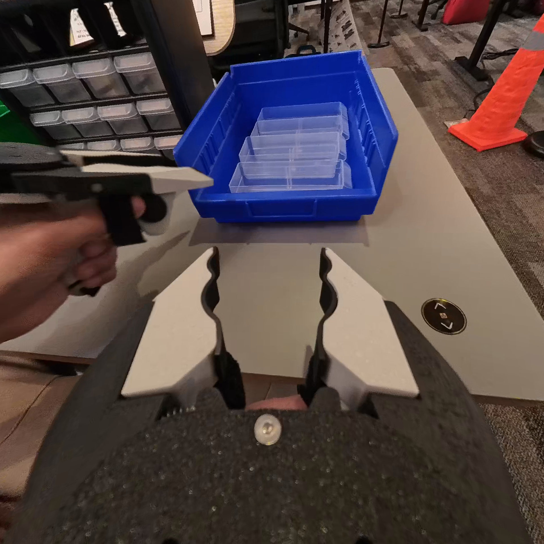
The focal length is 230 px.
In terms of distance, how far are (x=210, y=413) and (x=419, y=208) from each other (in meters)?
0.33

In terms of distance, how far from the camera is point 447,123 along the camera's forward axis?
61.67 inches

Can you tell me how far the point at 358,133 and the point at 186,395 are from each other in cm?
35.7

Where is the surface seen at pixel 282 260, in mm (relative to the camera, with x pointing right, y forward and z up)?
(12, 263, 13)

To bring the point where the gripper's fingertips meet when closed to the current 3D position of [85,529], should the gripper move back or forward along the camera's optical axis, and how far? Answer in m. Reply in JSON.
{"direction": "back", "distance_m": 0.115}

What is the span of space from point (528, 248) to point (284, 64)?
122.2 centimetres

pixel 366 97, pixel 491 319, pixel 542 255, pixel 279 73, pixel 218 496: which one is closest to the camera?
pixel 218 496

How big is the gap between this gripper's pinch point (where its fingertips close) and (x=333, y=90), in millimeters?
396

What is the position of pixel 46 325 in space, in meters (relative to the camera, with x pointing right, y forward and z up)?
(-0.246, 0.249, -0.059)

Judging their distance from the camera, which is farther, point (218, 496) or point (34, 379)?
point (34, 379)

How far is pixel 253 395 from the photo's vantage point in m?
0.20

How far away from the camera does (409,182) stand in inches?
12.44

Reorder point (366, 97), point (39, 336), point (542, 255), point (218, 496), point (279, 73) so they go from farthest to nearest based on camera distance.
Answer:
point (542, 255), point (279, 73), point (366, 97), point (39, 336), point (218, 496)

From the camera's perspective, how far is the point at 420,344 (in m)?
0.07

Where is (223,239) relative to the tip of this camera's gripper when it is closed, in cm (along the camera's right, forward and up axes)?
(-6.2, 14.2, 2.7)

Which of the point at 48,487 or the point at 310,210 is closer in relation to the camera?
the point at 48,487

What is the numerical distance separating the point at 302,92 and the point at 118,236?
1.308 feet

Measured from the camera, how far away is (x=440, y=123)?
5.228ft

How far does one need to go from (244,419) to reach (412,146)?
451 mm

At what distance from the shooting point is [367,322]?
81 mm

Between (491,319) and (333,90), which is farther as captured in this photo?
(333,90)

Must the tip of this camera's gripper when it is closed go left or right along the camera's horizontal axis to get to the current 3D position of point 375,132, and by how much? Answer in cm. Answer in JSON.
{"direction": "right", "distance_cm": 11.3}

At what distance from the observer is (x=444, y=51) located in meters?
2.38

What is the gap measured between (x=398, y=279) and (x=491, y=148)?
69.10 inches

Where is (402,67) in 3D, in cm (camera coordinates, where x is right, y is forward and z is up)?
(129.4, 226.8, 202.8)

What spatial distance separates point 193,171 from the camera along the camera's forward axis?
8.14 inches

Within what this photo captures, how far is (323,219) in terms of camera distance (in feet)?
0.92
